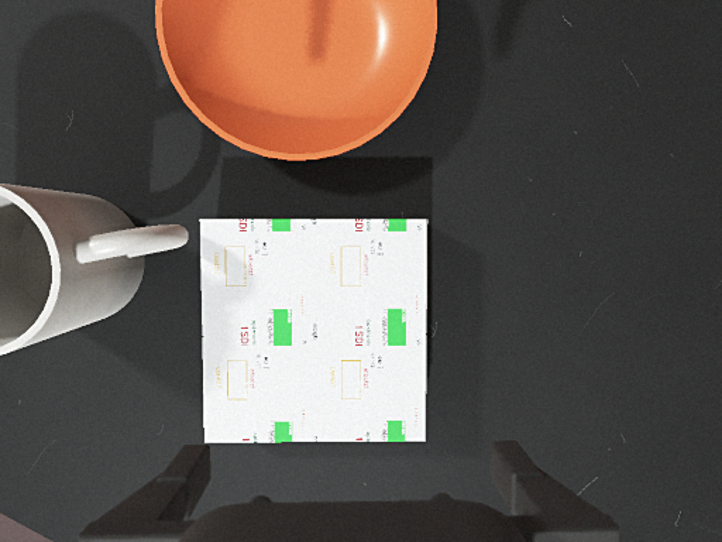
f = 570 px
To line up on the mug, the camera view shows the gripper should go up.
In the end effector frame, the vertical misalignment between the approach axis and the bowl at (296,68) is 0.15 m up.
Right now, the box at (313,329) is 0.12 m from the gripper tips.
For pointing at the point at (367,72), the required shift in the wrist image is up.
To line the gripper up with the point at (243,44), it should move 0.05 m to the left and 0.16 m up.
